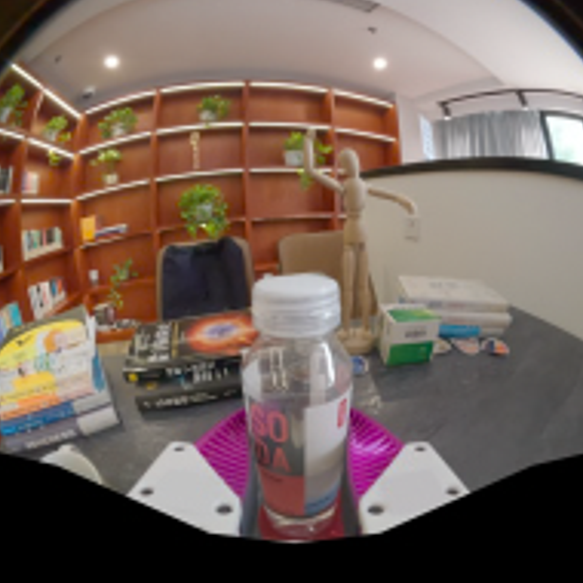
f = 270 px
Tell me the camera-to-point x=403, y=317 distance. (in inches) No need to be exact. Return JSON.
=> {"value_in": 15}
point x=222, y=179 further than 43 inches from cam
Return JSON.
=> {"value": true}
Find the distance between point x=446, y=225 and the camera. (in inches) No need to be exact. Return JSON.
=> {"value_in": 31}
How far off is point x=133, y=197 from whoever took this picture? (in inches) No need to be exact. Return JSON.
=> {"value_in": 74}
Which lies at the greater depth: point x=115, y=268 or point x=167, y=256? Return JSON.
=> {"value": "point x=115, y=268"}
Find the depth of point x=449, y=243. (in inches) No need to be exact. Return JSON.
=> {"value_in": 31}
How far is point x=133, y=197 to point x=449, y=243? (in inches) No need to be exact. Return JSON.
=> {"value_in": 89}
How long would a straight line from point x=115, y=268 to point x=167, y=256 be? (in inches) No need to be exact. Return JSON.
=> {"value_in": 62}
